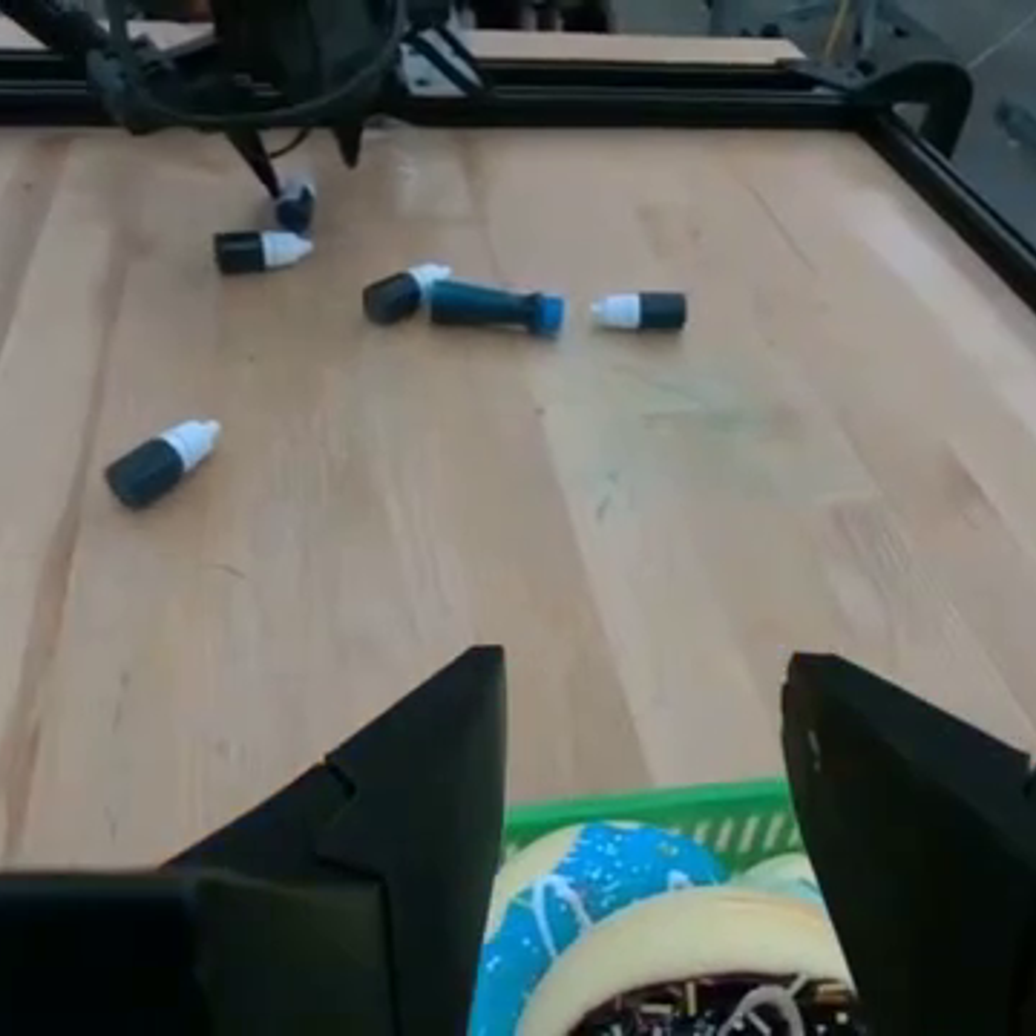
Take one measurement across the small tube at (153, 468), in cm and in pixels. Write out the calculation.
Real size ≈ 4.9 cm
Opposite edges: (113, 494), (221, 427)
Size in the image = sqrt((221 - 113)^2 + (494 - 427)^2) = 127 px
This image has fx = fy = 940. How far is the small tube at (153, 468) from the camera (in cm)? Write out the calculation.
Distance = focal length * real size / size in the image = 940 * 4.9 / 127 = 36.3 cm
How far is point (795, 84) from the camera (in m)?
0.694
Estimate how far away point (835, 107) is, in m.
0.673
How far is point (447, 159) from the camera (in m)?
0.590
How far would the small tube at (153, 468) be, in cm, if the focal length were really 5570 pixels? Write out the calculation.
Distance = focal length * real size / size in the image = 5570 * 4.9 / 127 = 214.9 cm
